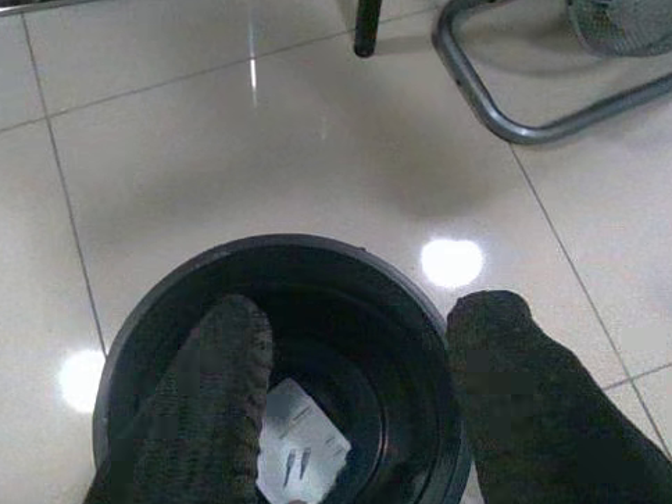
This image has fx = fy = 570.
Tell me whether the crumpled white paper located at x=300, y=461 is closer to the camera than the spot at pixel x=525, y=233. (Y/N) Y
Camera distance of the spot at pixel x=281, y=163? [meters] roughly 0.715 meters
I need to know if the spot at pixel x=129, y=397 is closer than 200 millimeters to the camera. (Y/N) N
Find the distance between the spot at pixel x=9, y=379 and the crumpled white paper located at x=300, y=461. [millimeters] roughly 334 millimeters
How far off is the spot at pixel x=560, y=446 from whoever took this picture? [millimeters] roughly 67 millimeters
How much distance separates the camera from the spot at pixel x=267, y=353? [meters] roughly 0.097 meters
